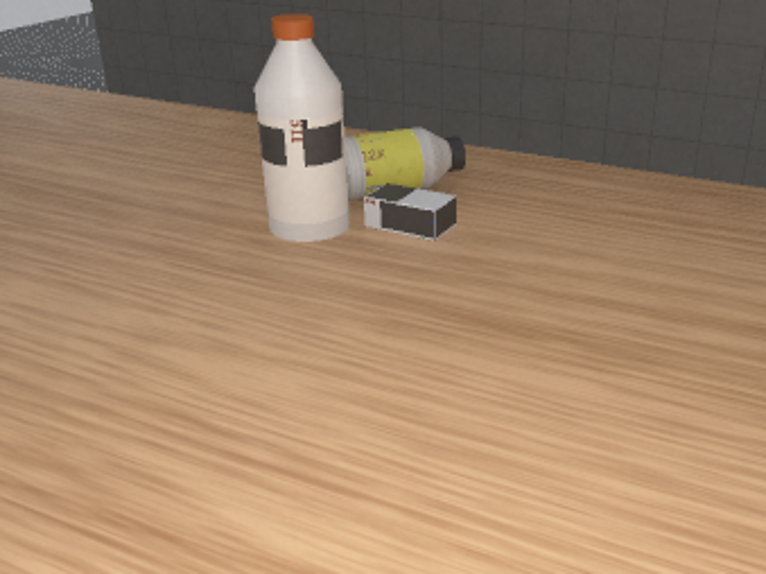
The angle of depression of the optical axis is 26 deg.
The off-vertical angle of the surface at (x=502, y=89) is 0 deg.
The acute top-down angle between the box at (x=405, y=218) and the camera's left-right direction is 31 deg.
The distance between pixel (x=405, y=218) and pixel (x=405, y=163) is 7.8 centimeters.
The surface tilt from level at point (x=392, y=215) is 89 deg.
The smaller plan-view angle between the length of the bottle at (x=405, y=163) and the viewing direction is 71 deg.
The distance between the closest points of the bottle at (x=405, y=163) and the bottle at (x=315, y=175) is 1.2 centimeters.
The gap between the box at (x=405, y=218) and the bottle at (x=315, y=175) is 1.3 centimeters.
